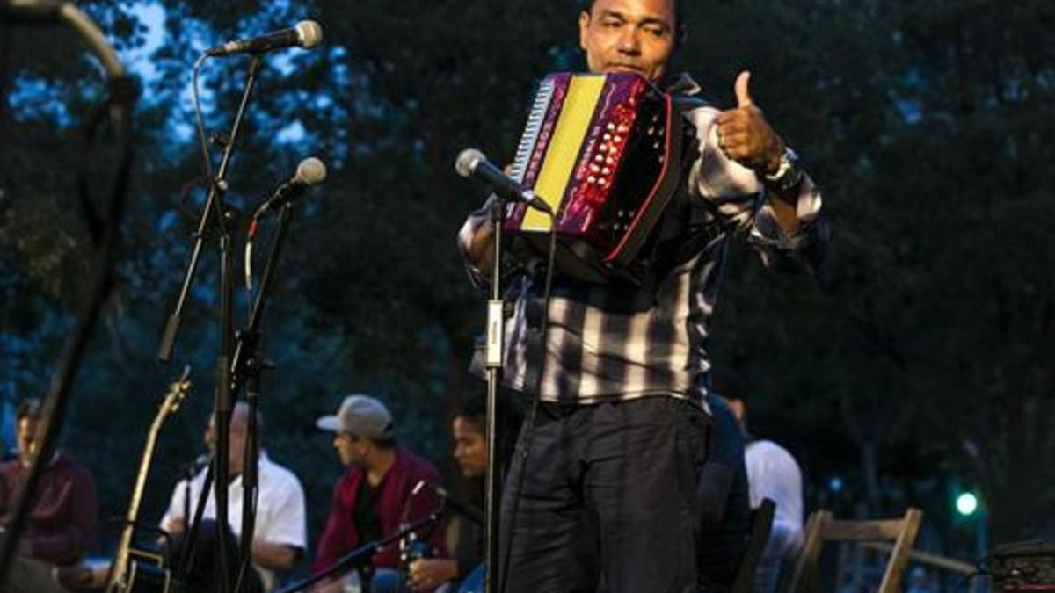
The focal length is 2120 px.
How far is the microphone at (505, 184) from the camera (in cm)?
416.0
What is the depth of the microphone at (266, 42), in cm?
505.9
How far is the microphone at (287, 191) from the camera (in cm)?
496.5
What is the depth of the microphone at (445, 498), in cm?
758.2
